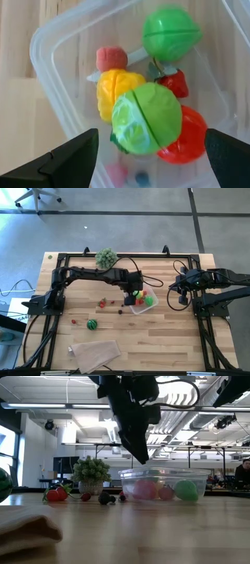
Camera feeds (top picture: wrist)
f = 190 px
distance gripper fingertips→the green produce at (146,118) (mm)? It measures 15 mm.
